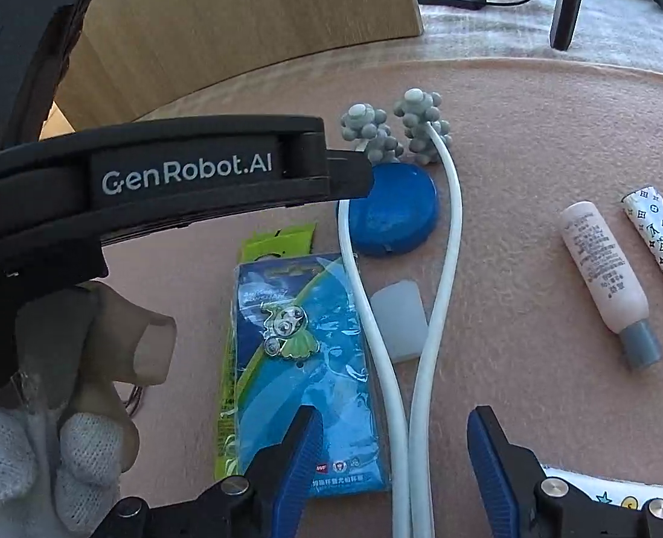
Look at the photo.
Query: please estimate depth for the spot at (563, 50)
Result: It's about 20.2 centimeters away.
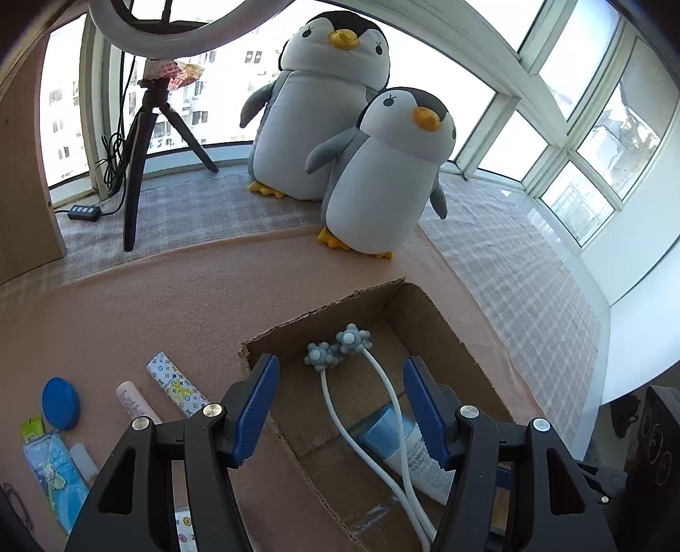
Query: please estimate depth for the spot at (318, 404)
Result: It's about 20.9 centimeters away.
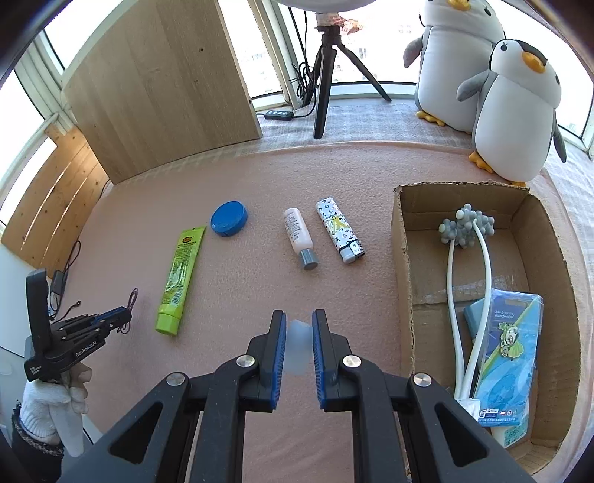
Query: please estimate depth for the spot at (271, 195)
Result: It's about 29.6 centimeters away.
